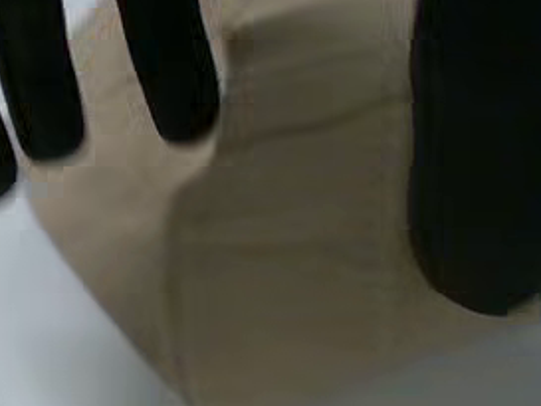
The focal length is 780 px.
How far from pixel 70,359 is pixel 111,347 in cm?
Approximately 2.0 cm

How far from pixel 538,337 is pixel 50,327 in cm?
Approximately 15.8 cm

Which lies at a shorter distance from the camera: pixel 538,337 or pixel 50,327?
Pixel 538,337

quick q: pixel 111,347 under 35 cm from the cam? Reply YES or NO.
YES

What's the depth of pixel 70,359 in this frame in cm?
Approximately 22.8 cm

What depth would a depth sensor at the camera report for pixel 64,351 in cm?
Approximately 23.3 cm

